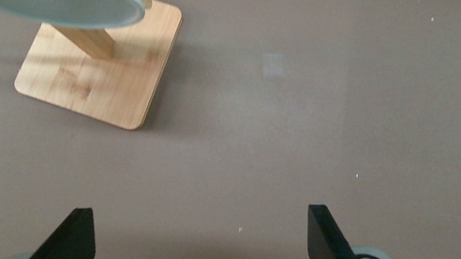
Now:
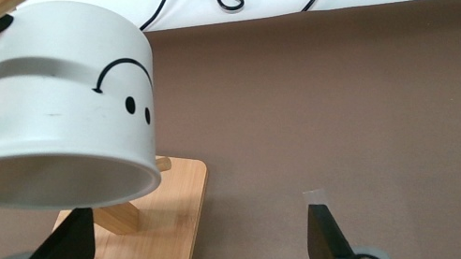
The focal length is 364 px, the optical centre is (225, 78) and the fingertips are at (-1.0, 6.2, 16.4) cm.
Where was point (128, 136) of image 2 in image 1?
out of view
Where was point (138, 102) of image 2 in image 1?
out of view
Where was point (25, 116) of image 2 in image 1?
out of view
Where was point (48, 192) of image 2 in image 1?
[43, 6]
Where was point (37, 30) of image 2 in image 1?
out of view
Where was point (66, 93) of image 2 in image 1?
out of view
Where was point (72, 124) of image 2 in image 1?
out of view
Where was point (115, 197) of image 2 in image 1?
[100, 22]
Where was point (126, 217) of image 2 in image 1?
[102, 44]
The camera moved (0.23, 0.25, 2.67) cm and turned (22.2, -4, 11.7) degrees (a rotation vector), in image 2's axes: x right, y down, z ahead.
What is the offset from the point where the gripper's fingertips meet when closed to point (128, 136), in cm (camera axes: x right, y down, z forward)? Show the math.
In image 1: out of view, so can't triangulate
Estimated depth ≈ 16.3 cm
Right of the camera = (x − centre x) × depth ÷ focal length = (128 − 225) × 16.3 ÷ 364 = -4.3 cm
Down from the camera = (y − centre y) × depth ÷ focal length = (136 − 78) × 16.3 ÷ 364 = 2.6 cm
Offset = (right, down, depth) − fingertips = (-4.3, 2.6, 16.3) − (-1.0, 6.2, 16.4) = (-3.3, -3.6, -0.1) cm
Would the fingertips close on that exact spot? no
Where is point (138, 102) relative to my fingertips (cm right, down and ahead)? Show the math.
In image 1: out of view, so can't triangulate
Estimated depth ≈ 17.9 cm
Right of the camera = (x − centre x) × depth ÷ focal length = (138 − 225) × 17.9 ÷ 364 = -4.3 cm
Down from the camera = (y − centre y) × depth ÷ focal length = (102 − 78) × 17.9 ÷ 364 = 1.2 cm
Offset = (right, down, depth) − fingertips = (-4.3, 1.2, 17.9) − (-1.0, 6.2, 16.4) = (-3.3, -5.0, 1.5) cm
Would the fingertips close on that exact spot? no
